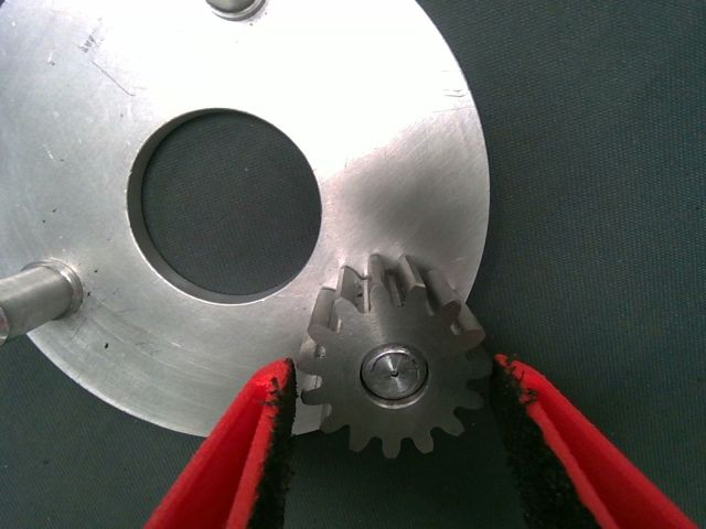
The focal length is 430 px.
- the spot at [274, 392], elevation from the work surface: 1.8 in
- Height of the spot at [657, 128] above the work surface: 0.0 in
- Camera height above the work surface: 4.6 in
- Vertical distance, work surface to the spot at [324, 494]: 0.0 in
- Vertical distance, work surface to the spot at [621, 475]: 2.5 in
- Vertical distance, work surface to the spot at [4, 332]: 1.2 in
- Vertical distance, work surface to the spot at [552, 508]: 2.4 in
